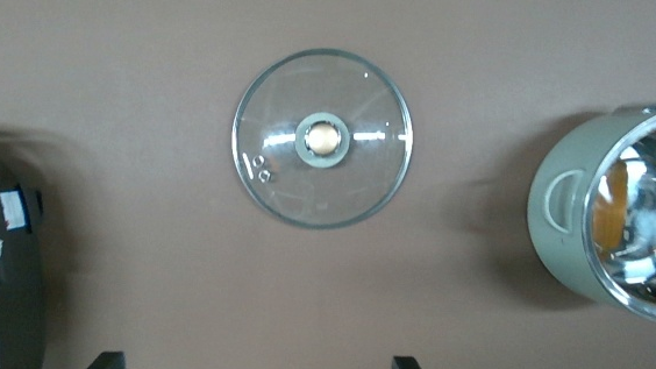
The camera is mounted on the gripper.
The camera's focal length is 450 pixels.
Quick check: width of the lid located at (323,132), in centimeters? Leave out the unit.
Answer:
24.2
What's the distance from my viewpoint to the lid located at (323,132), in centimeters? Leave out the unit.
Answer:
58.1
